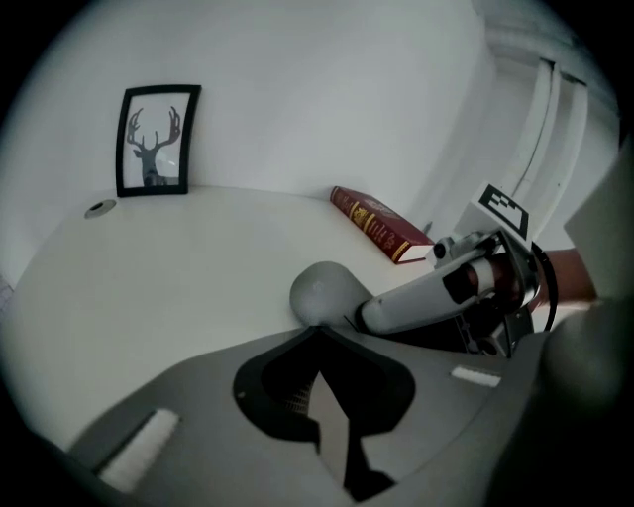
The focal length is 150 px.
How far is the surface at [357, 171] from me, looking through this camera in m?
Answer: 0.403 meters.
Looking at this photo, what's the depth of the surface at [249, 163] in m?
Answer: 0.277 meters.
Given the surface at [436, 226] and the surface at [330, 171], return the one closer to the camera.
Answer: The surface at [330, 171].
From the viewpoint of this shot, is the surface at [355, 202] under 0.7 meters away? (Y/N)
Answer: Y.
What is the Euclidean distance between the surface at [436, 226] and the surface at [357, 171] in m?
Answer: 0.747 meters.
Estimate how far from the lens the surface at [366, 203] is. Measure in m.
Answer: 0.355 meters.
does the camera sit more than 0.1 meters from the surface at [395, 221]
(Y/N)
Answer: Y.
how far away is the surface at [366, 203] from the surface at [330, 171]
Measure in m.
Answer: 0.129 meters.
